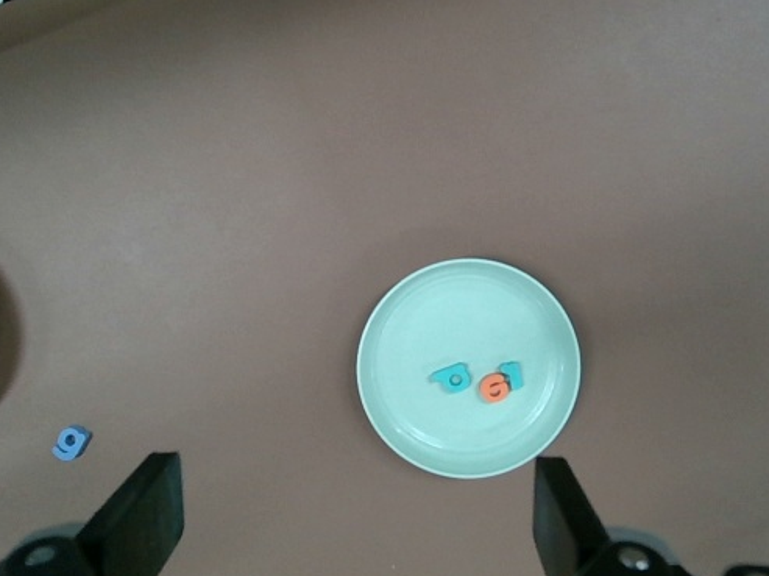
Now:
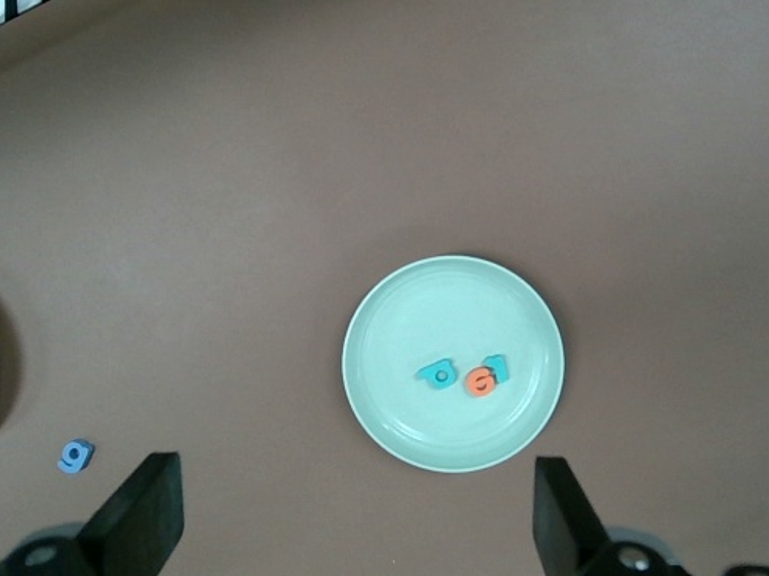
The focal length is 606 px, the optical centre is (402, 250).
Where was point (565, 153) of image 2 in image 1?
[592, 163]
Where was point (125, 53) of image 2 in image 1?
[153, 32]
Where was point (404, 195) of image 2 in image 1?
[429, 195]
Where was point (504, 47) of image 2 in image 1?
[538, 54]
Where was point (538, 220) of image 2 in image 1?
[562, 229]
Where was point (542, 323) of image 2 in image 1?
[559, 331]
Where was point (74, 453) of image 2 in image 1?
[70, 439]
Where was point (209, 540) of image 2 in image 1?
[206, 537]
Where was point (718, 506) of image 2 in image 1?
[722, 524]
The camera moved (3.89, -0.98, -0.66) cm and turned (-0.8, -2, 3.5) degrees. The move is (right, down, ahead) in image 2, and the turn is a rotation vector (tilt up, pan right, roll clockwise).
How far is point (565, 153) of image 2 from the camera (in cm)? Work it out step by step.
Same point in image 1: (592, 163)
Lens distortion: small
Without the rotation = (592, 163) rotated by (0.8, 2, -3.5) degrees = (610, 141)
Shift in x = 610 - 565 = 45 px
Pixels from centre = 610 - 402 = 208 px
Depth = (focal length · move right - pixels from centre · move ahead) / shift = (606 · 3.89 - 208 · (-0.66)) / 45 = (2357.34 - (-137.28)) / 45 = 2494.62 / 45 = 55.4 cm
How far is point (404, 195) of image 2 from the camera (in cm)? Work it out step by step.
Same point in image 1: (429, 195)
Lens distortion: small
Without the rotation = (429, 195) rotated by (0.8, 2, -3.5) degrees = (447, 184)
Shift in x = 447 - 404 = 43 px
Pixels from centre = 447 - 402 = 45 px
Depth = (focal length · move right - pixels from centre · move ahead) / shift = (606 · 3.89 - 45 · (-0.66)) / 43 = (2357.34 - (-29.7)) / 43 = 2387.04 / 43 = 55.5 cm
